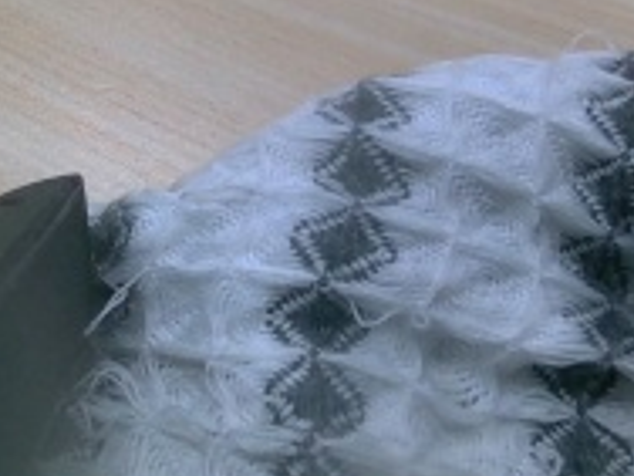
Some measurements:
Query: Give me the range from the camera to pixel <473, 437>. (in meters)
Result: 0.086 meters
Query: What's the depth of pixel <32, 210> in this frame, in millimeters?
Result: 77 millimeters
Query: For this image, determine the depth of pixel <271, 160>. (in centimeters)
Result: 9.5 centimeters
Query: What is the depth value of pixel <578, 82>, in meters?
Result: 0.099 meters
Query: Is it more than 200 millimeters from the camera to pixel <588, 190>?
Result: no
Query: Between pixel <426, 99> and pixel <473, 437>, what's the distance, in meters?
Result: 0.043 meters
